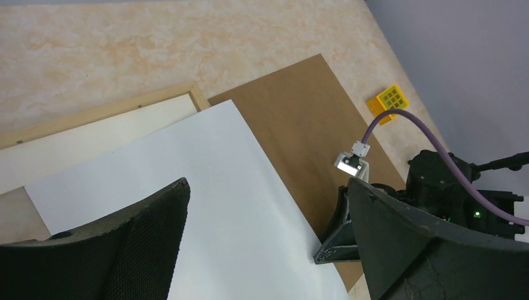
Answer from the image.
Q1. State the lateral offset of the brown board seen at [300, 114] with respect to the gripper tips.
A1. right: 6.1 cm

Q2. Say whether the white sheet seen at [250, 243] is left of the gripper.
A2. yep

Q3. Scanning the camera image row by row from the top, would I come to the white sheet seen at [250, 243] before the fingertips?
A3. nope

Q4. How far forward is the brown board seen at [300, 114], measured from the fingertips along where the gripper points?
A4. approximately 31.8 cm

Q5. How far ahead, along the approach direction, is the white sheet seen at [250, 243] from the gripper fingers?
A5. approximately 7.5 cm

